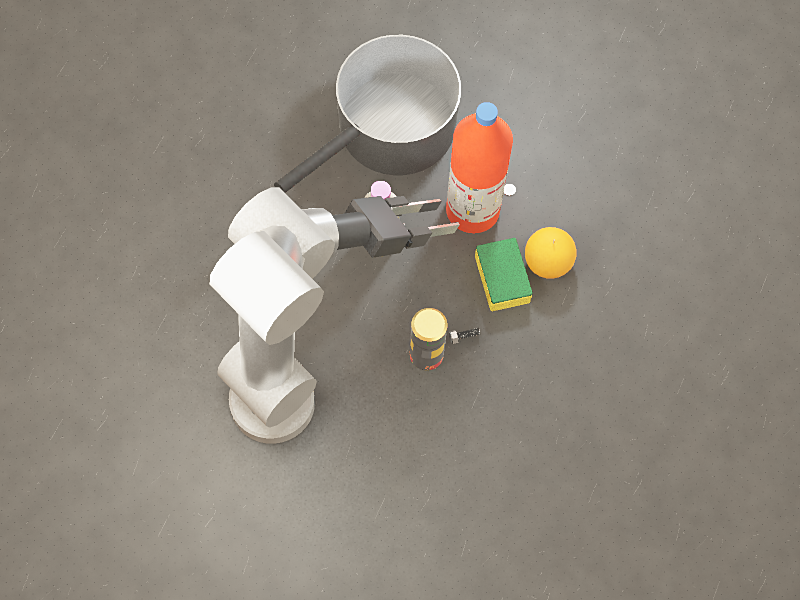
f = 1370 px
The z-distance from the camera to the pot at pixel (391, 108) is 2.3 m.
The bolt at pixel (462, 334) has a depth from the camera of 2.1 m.
From the viewpoint of this photo, the sponge at pixel (503, 274) is 2.1 m away.
The can at pixel (428, 338) appears at a camera distance of 2.0 m.
In camera coordinates, the spot at (296, 430) has a depth of 2.1 m.
